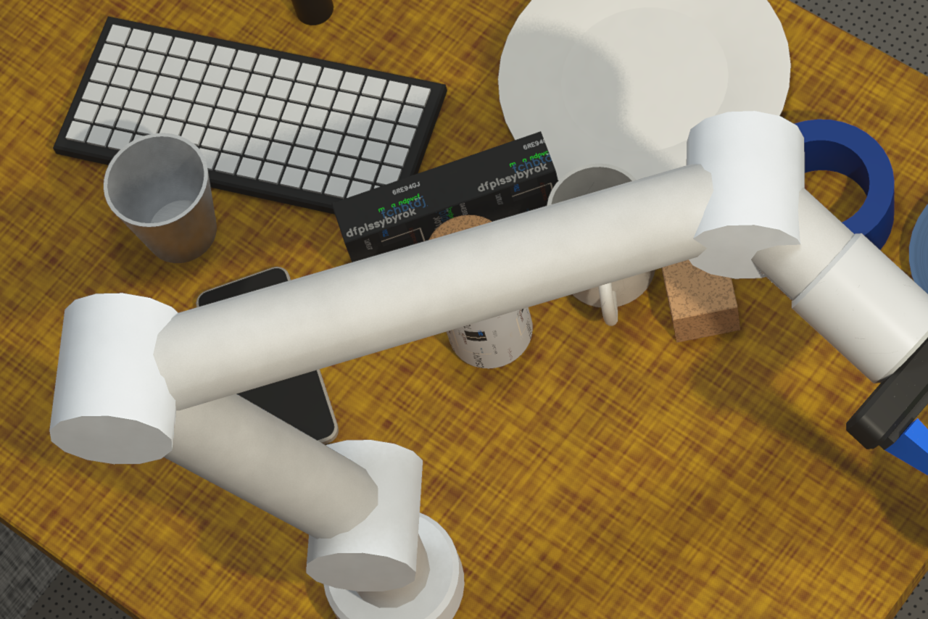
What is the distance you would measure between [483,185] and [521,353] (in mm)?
134

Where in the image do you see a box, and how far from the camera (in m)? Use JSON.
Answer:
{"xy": [448, 197], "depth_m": 2.094}

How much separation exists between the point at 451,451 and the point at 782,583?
27.3 centimetres

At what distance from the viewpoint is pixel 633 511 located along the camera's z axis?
6.739 ft

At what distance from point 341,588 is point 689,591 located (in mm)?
257

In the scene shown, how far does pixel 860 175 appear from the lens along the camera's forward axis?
212.9 cm

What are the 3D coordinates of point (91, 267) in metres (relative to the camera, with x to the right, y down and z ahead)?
(-0.300, -0.034, 2.213)

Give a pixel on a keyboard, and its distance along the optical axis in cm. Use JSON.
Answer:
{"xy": [252, 114], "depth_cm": 223.8}

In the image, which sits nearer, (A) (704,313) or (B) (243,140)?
(A) (704,313)

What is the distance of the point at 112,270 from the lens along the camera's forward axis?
2209mm

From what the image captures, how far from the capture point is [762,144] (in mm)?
1781

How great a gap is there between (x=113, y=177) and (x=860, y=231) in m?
0.582

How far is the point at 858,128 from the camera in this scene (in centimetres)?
211.5

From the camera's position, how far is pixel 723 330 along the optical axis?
210.3cm

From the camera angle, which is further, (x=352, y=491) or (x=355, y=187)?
(x=355, y=187)

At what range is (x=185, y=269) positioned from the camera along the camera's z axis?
7.219 ft

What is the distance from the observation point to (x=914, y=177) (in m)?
2.144

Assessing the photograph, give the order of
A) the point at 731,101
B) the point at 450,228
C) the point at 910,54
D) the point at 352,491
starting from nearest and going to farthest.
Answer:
the point at 352,491, the point at 450,228, the point at 731,101, the point at 910,54

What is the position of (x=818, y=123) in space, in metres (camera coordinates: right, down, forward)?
(0.274, -0.144, 2.122)
